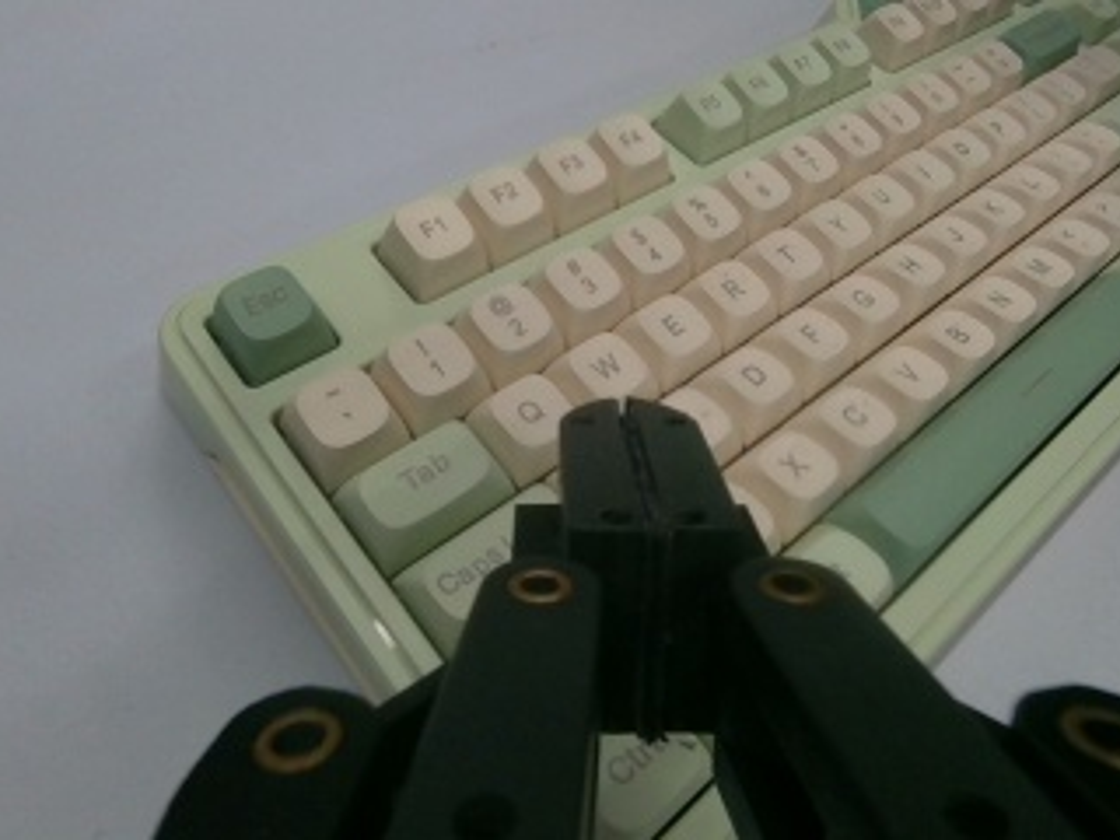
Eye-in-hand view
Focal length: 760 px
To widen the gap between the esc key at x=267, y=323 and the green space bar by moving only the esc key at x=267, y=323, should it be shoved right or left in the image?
left

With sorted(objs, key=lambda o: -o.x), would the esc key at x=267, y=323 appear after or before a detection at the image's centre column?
after

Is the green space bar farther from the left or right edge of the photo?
left

